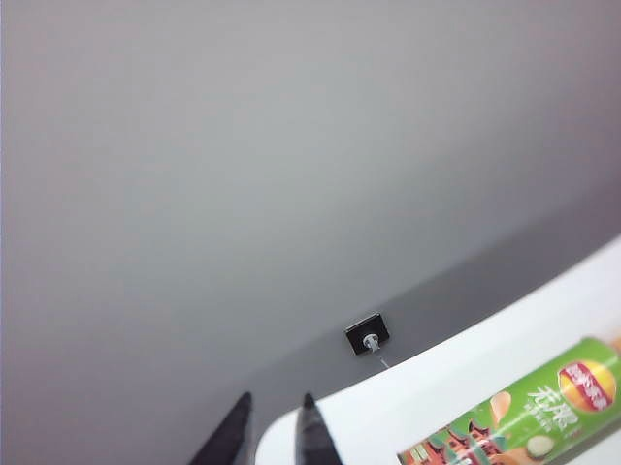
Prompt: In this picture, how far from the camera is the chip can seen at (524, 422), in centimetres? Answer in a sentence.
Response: Relative to the camera, the chip can seen at (524, 422) sits at a depth of 35.9 centimetres.

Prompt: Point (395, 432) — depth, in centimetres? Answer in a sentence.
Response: Point (395, 432) sits 45.9 centimetres from the camera.

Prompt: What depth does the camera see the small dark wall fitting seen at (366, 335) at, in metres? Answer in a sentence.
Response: The camera sees the small dark wall fitting seen at (366, 335) at a depth of 0.982 metres.

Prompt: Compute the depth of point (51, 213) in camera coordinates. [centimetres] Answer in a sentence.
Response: The distance between the lens and point (51, 213) is 65.3 centimetres.

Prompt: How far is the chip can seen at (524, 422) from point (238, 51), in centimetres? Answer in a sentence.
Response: The vector from the chip can seen at (524, 422) to point (238, 51) has a length of 56.9 centimetres.

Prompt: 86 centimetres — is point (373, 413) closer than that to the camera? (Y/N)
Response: Y

